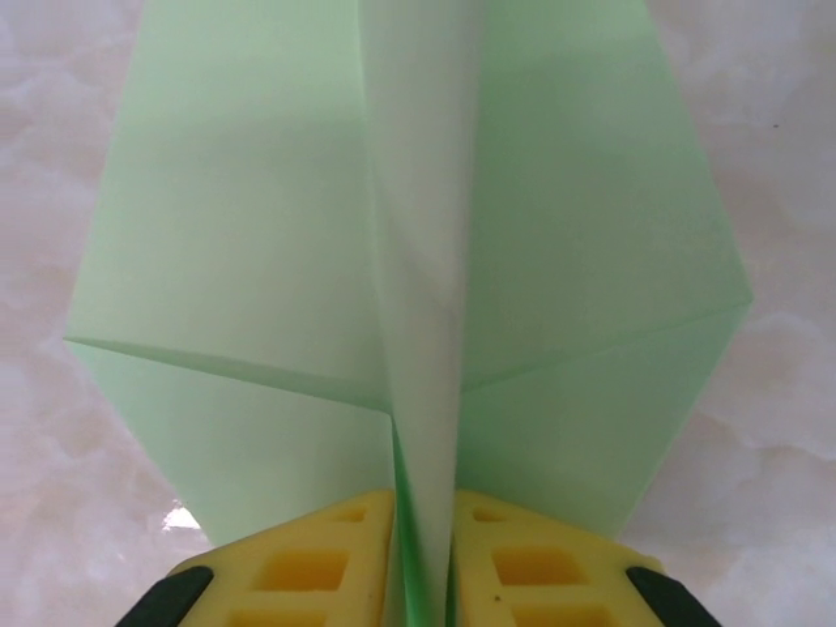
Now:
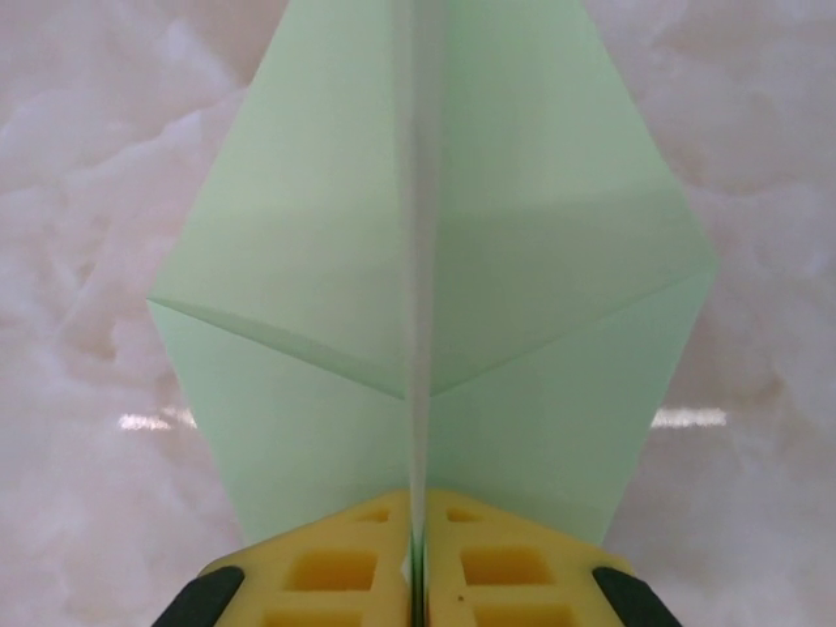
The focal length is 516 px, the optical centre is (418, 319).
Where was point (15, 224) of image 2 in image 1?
out of view
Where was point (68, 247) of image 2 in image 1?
out of view
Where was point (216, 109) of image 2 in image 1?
out of view
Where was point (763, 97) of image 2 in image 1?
out of view
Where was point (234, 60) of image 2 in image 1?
out of view
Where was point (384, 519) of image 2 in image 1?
on the gripper
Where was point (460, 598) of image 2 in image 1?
on the gripper
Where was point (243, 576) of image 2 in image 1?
on the gripper
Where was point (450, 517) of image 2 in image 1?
on the gripper
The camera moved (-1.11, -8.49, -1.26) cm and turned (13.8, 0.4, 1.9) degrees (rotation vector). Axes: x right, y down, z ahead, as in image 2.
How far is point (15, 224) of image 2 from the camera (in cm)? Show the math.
Same point in image 1: out of view, so can't triangulate
Depth by eye: about 12.4 cm
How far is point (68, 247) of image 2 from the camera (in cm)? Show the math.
Same point in image 1: out of view, so can't triangulate
Depth by eye: about 12.3 cm
